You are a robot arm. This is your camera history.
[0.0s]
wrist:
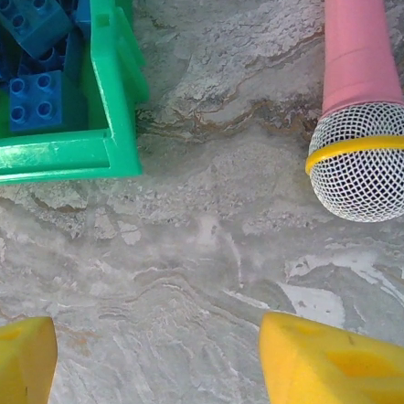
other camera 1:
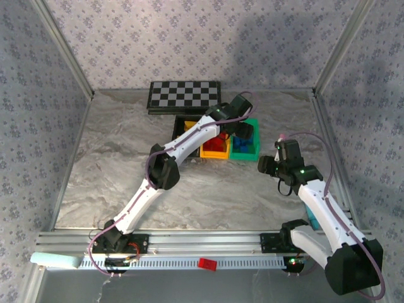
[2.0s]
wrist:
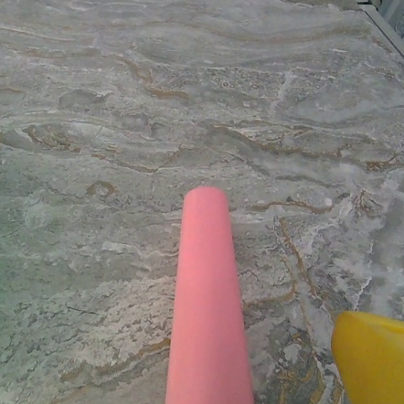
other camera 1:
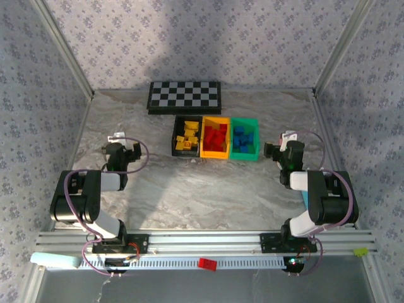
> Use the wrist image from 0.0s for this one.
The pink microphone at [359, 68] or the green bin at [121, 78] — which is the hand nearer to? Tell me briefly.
The nearer one: the green bin.
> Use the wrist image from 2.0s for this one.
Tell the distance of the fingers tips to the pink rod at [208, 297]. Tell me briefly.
approx 4 centimetres
